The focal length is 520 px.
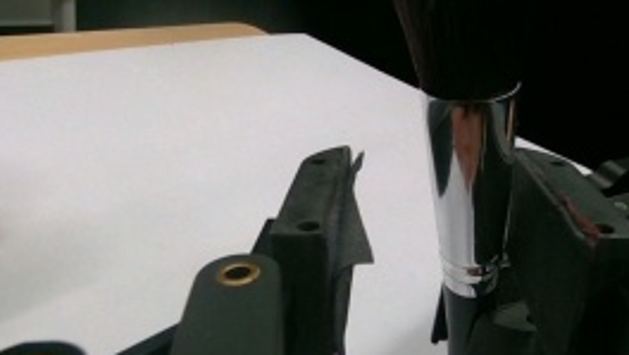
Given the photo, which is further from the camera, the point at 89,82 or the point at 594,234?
the point at 89,82

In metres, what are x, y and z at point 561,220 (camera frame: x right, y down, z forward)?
(0.037, 0.006, 0.073)

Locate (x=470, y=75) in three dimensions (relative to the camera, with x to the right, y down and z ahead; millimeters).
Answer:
(24, -15, 76)

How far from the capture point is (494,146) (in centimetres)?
8.2

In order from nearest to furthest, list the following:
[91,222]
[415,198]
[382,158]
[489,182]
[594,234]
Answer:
[594,234] → [489,182] → [91,222] → [415,198] → [382,158]

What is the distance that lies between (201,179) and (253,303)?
11.13 inches

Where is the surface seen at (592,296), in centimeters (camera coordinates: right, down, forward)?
(3.9, 1.7, 6.8)

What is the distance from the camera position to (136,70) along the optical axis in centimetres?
46.3

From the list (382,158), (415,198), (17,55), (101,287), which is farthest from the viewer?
(17,55)

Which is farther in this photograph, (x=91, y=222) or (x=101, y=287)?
(x=91, y=222)

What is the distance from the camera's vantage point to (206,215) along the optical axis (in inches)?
12.11

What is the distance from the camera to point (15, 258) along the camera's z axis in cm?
25.3

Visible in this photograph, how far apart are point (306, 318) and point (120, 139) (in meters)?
0.31

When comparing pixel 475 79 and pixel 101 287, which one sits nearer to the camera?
pixel 475 79

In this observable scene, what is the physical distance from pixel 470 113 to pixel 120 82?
403 millimetres

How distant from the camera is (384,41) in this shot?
1.43 m

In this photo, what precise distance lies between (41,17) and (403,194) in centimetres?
169.9

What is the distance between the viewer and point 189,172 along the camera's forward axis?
34.3 centimetres

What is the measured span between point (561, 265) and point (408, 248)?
0.25m

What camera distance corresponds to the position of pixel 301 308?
75 millimetres

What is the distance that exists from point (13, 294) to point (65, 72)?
241 mm

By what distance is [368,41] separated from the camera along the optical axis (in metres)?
1.47

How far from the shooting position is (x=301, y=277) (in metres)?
0.07
